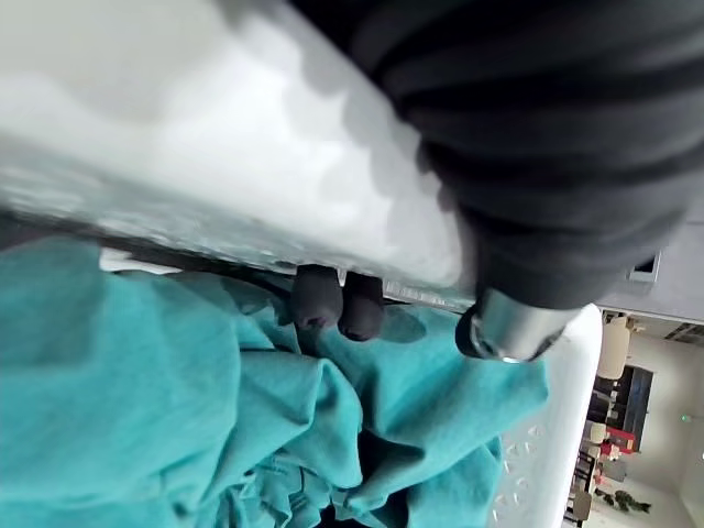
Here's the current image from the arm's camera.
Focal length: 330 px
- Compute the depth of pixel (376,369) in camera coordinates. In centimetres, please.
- Pixel (376,369) sits about 13.6 centimetres away.
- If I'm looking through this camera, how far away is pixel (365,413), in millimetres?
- The depth is 137 millimetres.
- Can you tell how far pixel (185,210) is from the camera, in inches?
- Pixel (185,210) sits about 2.4 inches away.
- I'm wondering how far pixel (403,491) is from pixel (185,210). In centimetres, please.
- The distance is about 15.8 centimetres.
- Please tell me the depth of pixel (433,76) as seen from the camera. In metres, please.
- Roughly 0.046 metres from the viewpoint.
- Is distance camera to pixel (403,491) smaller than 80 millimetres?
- no
